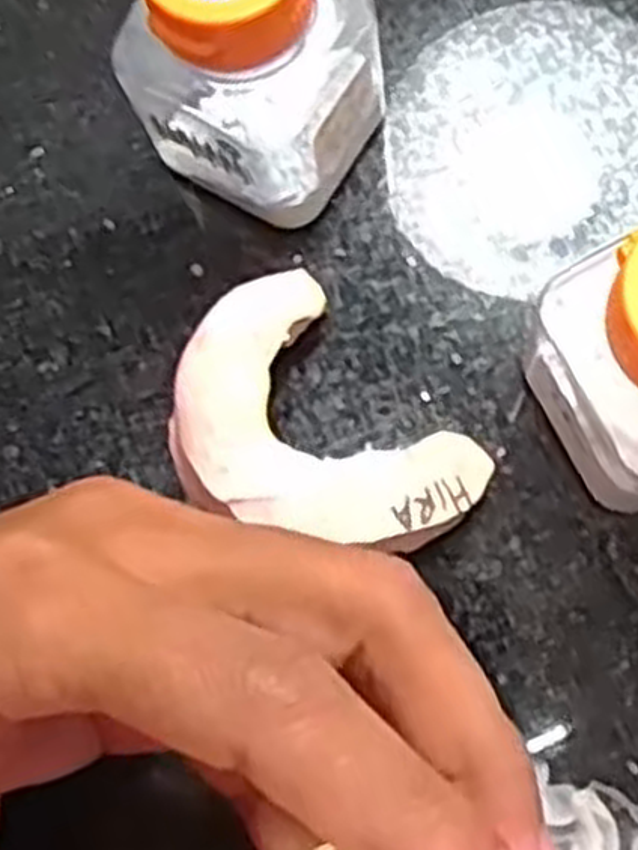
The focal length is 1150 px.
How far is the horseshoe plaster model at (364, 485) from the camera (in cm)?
22.9
